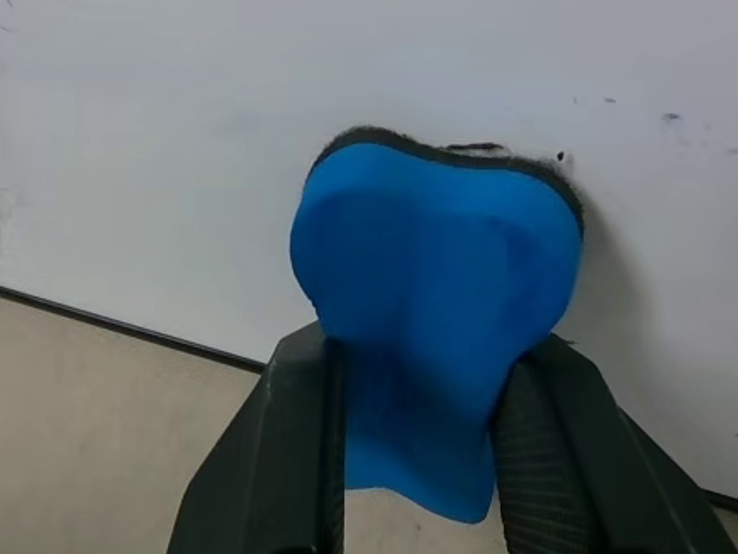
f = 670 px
[request] I want to know how far the point at [533, 65] is from the camera. Roughly is fine.
[reply] 7cm
[request] I want to know how far the blue eraser @ [440, 271] is from the camera. Roughly is fine.
[reply] 8cm
[request] I want to know how far the point at [648, 180] is from the camera. Roughly is fine.
[reply] 8cm
